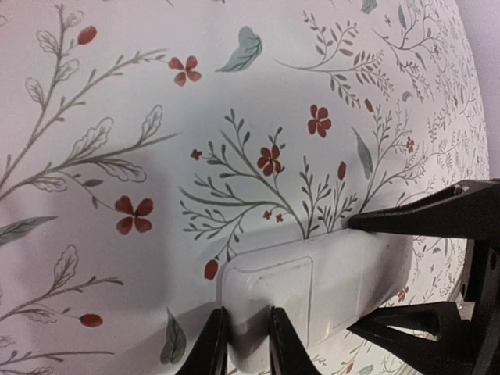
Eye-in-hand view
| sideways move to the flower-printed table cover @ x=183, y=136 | 2.3 cm left |
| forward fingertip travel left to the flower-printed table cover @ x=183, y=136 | 2.7 cm |
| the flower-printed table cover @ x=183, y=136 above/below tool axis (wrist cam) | 6.4 cm up |
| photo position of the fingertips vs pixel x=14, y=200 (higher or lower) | lower |
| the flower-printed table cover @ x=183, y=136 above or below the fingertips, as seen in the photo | above |
